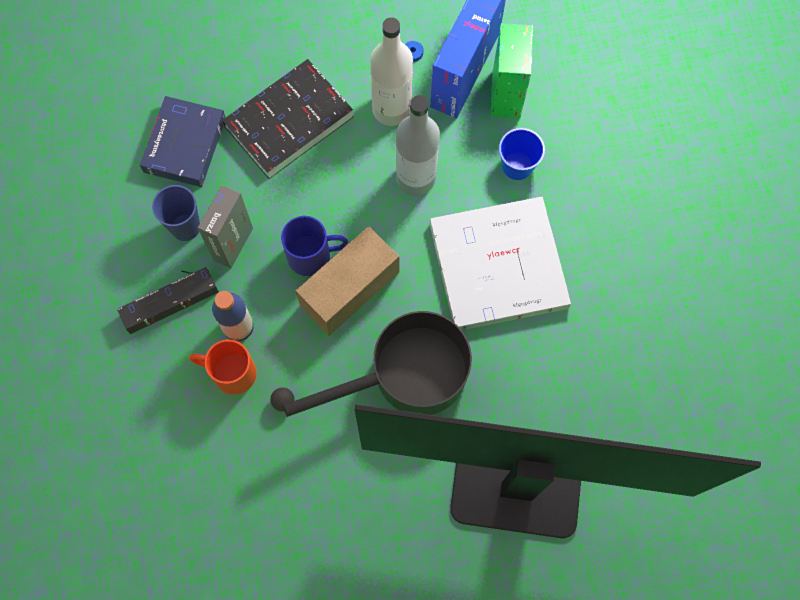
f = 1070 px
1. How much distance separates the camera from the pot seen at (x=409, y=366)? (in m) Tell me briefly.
1.93 m, roughly.
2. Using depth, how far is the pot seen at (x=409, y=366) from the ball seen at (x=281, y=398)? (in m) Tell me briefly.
Approximately 0.24 m.
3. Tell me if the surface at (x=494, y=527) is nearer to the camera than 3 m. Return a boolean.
true
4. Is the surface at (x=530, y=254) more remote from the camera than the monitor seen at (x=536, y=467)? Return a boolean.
true
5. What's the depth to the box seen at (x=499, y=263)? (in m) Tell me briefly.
It's roughly 1.96 m from the lens.
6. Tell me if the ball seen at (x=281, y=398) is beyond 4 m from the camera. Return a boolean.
false
